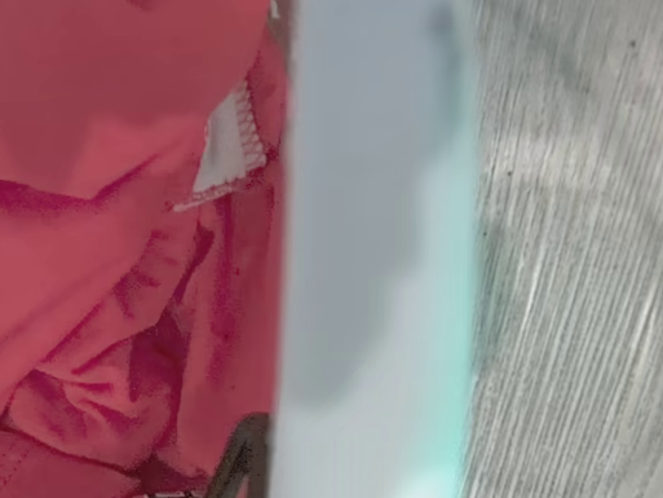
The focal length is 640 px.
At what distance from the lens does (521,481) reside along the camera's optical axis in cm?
19.3

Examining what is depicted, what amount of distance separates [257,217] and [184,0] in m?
0.056

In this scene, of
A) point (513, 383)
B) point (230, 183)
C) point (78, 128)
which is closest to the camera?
point (78, 128)

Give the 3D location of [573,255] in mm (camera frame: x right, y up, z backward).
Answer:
(65, -2, -178)

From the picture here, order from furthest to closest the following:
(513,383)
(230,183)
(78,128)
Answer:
(513,383) > (230,183) > (78,128)

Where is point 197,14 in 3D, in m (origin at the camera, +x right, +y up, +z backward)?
(-0.030, 0.050, -0.143)

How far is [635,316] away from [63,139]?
0.500ft

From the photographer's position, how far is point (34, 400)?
178 mm

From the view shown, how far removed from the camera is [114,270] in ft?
0.525

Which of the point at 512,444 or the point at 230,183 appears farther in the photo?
the point at 512,444

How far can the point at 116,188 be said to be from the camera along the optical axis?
5.89 inches

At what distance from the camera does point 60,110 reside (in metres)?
0.138

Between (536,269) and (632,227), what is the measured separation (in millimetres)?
26

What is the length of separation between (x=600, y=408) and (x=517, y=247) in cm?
5.3

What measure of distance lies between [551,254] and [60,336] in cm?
13.6

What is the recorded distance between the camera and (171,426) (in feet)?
0.622

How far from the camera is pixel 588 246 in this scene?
0.581 ft

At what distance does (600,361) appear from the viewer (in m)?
0.182

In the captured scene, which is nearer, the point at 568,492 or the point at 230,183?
the point at 230,183

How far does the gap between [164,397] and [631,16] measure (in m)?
0.159

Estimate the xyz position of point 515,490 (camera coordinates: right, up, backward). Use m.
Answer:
(0.056, -0.074, -0.193)

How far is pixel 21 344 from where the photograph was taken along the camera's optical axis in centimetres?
16.6

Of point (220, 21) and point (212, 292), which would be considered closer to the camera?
point (220, 21)
